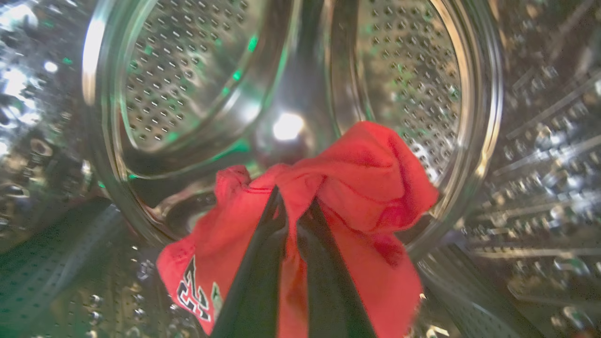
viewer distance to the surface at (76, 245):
19.5 centimeters
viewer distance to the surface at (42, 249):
17.0 centimeters
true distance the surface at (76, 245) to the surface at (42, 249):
2.6 centimeters
